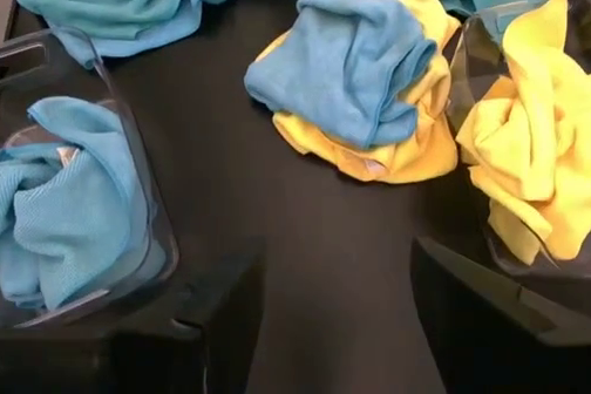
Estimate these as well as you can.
* **the yellow towel at (556,135) lateral offset from jaws:** right 20 centimeters
* **left-right and up-down from the tool axis to the blue towel at (355,52):** right 4 centimeters / up 5 centimeters
* **gripper advance to level with the blue towel at (355,52):** 35 centimeters
* **distance from camera to the yellow towel at (556,135):** 32 centimeters
